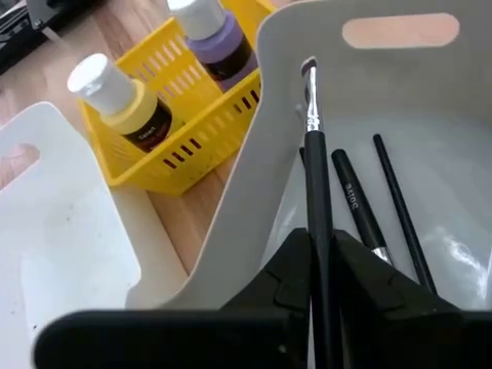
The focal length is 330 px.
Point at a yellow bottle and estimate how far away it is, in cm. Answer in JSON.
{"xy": [135, 113], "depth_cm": 19.2}
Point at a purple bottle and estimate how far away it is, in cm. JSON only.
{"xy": [219, 45], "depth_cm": 19.5}
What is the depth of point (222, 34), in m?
0.192
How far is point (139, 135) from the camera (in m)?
0.203
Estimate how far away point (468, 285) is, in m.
0.164
